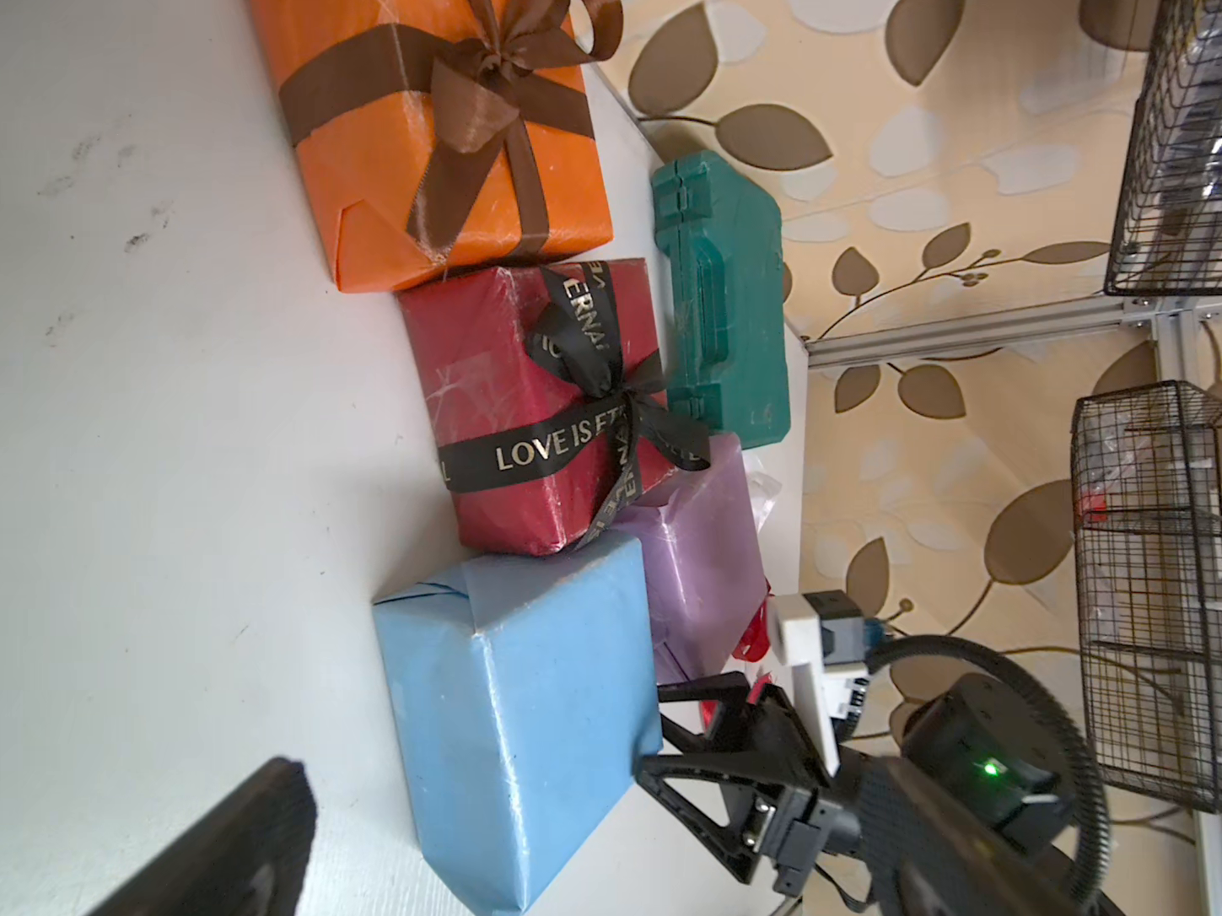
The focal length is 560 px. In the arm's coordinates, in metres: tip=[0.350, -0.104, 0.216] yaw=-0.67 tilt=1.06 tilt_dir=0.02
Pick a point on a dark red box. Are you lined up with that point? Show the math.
Dark red box: pixel (468, 317)
Where the gripper would land if lowered vertically: (156, 653)
Offset right in the picture ≈ 0.095 m
Offset up in the picture ≈ 0.138 m
Picture right, in the arm's axes = (cos(yaw), sin(yaw)) = (cos(-0.67), sin(-0.67)) = (0.784, -0.621)
Picture up, in the arm's axes = (-sin(yaw), cos(yaw)) = (0.621, 0.784)
Move = offset right · picture right + offset up · picture up = 0.095 · (0.784, -0.621) + 0.138 · (0.621, 0.784) = (0.160, 0.049) m
Target = tip + move = (0.350, -0.104) + (0.160, 0.049) = (0.510, -0.055) m
Length of the move = √(0.160² + 0.049²) = 0.167 m
Lined up (within 0.02 m)? 0.167 ≥ 0.02, so no
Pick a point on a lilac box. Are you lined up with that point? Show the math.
Lilac box: pixel (693, 528)
Where the gripper would land if lowered vertically: (156, 653)
Offset right in the picture ≈ 0.275 m
Offset up in the picture ≈ 0.047 m
Picture right, in the arm's axes = (cos(yaw), sin(yaw)) = (cos(-0.67), sin(-0.67)) = (0.784, -0.621)
Picture up, in the arm's axes = (-sin(yaw), cos(yaw)) = (0.621, 0.784)
Move = offset right · picture right + offset up · picture up = 0.275 · (0.784, -0.621) + 0.047 · (0.621, 0.784) = (0.245, -0.134) m
Target = tip + move = (0.350, -0.104) + (0.245, -0.134) = (0.595, -0.238) m
Length of the move = √(0.245² + (-0.134)²) = 0.279 m
Lined up (within 0.02 m)? 0.279 ≥ 0.02, so no
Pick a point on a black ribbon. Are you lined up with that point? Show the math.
Black ribbon: pixel (575, 342)
Where the gripper would land if lowered vertically: (156, 653)
Offset right in the picture ≈ 0.124 m
Offset up in the picture ≈ 0.126 m
Picture right, in the arm's axes = (cos(yaw), sin(yaw)) = (cos(-0.67), sin(-0.67)) = (0.784, -0.621)
Picture up, in the arm's axes = (-sin(yaw), cos(yaw)) = (0.621, 0.784)
Move = offset right · picture right + offset up · picture up = 0.124 · (0.784, -0.621) + 0.126 · (0.621, 0.784) = (0.175, 0.022) m
Target = tip + move = (0.350, -0.104) + (0.175, 0.022) = (0.525, -0.082) m
Length of the move = √(0.175² + 0.022²) = 0.176 m
Lined up (within 0.02 m)? 0.176 ≥ 0.02, so no
